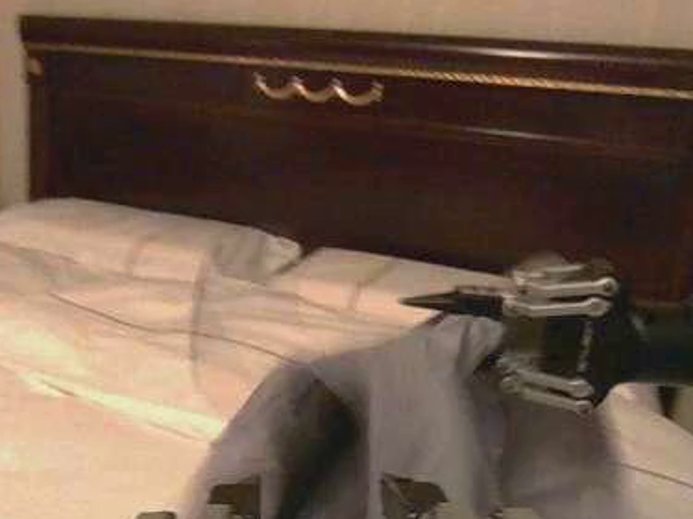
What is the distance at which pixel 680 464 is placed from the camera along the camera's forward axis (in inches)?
33.99

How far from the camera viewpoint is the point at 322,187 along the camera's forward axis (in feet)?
6.376

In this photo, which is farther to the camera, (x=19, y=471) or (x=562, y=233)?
(x=562, y=233)

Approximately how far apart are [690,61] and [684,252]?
394 millimetres

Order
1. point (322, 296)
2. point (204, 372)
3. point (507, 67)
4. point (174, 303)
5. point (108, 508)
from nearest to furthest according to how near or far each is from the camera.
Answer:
point (108, 508), point (204, 372), point (174, 303), point (322, 296), point (507, 67)

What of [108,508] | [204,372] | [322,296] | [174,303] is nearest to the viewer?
[108,508]

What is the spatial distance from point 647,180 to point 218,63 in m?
1.103

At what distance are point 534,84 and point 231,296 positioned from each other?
87.7cm

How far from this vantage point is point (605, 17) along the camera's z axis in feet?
5.571

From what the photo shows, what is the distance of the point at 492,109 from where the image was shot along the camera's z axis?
5.754ft

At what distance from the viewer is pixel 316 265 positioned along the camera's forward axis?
167.2 centimetres

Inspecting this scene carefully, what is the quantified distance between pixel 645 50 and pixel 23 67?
5.614ft

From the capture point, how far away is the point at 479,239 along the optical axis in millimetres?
1815

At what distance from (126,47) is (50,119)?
0.366m

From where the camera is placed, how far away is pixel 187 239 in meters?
1.787

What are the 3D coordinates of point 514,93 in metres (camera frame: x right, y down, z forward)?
(0.376, -0.372, 1.728)

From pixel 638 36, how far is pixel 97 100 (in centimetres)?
144.1

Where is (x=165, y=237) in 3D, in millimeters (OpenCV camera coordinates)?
(-451, -54, 1793)

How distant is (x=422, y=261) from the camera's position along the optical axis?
1877mm

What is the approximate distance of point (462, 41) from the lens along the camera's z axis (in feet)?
5.748

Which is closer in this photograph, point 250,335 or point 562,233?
point 250,335

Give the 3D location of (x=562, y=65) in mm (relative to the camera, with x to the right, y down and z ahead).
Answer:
(467, -418, 1677)

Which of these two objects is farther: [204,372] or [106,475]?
[204,372]
